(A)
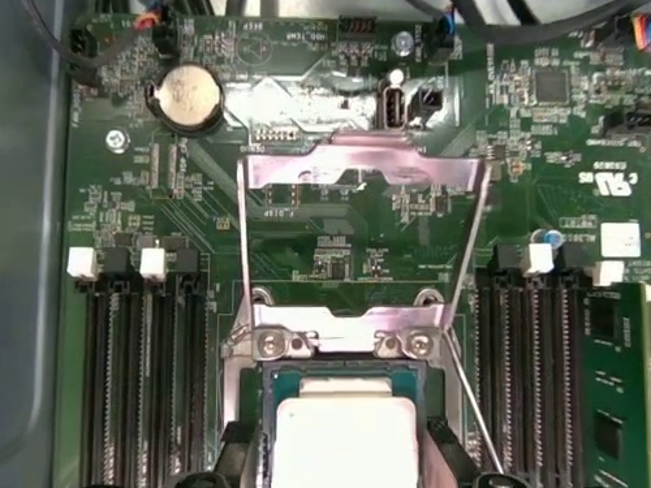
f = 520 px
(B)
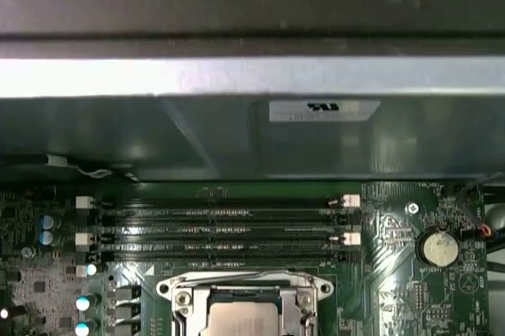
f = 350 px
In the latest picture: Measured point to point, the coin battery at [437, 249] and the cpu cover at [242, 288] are 11 centimeters apart.
